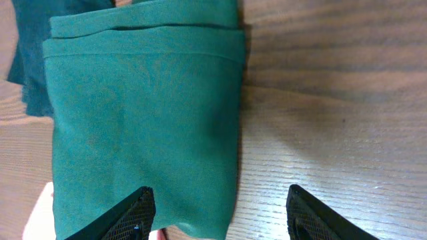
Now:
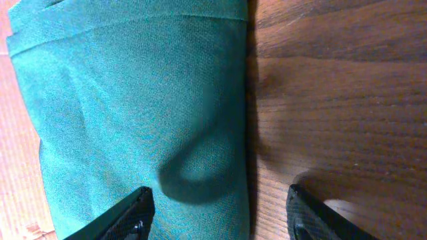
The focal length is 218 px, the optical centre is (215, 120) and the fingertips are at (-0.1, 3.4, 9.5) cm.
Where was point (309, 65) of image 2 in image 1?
[277, 94]
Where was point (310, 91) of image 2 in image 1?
[278, 106]
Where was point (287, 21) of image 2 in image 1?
[265, 69]
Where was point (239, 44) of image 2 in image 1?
[239, 78]
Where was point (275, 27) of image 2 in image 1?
[258, 71]
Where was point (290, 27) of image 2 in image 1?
[267, 72]
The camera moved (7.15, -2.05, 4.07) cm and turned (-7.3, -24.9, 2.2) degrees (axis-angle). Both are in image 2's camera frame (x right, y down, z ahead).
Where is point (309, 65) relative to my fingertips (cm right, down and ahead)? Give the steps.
In image 1: (277, 94)
Lens distortion: small
Corrected for the turn = (277, 94) rotated by (7.3, 24.9, -2.2) degrees = (405, 48)
Shift in x = 405 - 309 = 96 px
Pixels from centre = 405 - 215 = 190 px
Depth = (focal length × move right - pixels from centre × move ahead) / shift = (218 × 7.15 - 190 × 4.07) / 96 = (1558.7 - 773.3) / 96 = 785.4 / 96 = 8.2 cm
Right of the camera = (x - centre x) × depth / focal length = (309 - 215) × 8.2 / 218 = 3.5 cm
Down from the camera = (y - centre y) × depth / focal length = (65 - 120) × 8.2 / 218 = -2.1 cm
From the fingertips = (right, down, depth) - fingertips = (3.5, -2.1, 8.2) - (-0.1, 3.4, 9.5) = (3.6, -5.5, -1.3) cm
If I closed now, would that point be between the fingertips? no
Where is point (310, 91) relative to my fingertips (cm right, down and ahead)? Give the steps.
In image 1: (278, 106)
Lens distortion: small
Corrected for the turn = (278, 106) rotated by (7.3, 24.9, -2.2) degrees = (406, 64)
Shift in x = 406 - 310 = 96 px
Pixels from centre = 406 - 215 = 191 px
Depth = (focal length × move right - pixels from centre × move ahead) / shift = (218 × 7.15 - 191 × 4.07) / 96 = (1558.7 - 777.37) / 96 = 781.33 / 96 = 8.1 cm
Right of the camera = (x - centre x) × depth / focal length = (310 - 215) × 8.1 / 218 = 3.5 cm
Down from the camera = (y - centre y) × depth / focal length = (91 - 120) × 8.1 / 218 = -1.1 cm
From the fingertips = (right, down, depth) - fingertips = (3.5, -1.1, 8.1) - (-0.1, 3.4, 9.5) = (3.6, -4.5, -1.4) cm
If I closed now, would that point be between the fingertips? no
